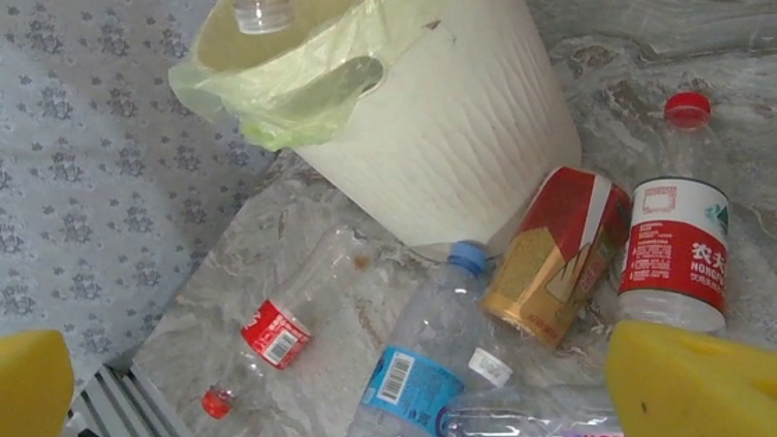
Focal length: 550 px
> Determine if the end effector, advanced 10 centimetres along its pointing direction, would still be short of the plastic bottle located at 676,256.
Yes.
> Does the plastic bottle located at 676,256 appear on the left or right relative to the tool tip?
It's right for the plastic bottle located at 676,256.
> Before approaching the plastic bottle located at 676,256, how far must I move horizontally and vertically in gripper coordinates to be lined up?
The gripper should go 22.8 centimetres right and 14.8 centimetres down.
